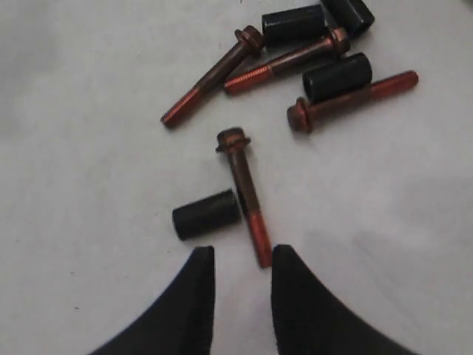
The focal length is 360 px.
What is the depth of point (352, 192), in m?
0.200
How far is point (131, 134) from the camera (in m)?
0.211
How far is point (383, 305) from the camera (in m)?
0.191
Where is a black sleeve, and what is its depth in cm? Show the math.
Position in the image: (208, 214)
Edges: (174, 227), (237, 204)
Apparent span = √((237 - 174)² + (227 - 204)²) = 67 px
True span ≈ 3.5 cm
Depth = focal length × true span / apparent span = 360 × 3.5 / 67 = 18.8 cm
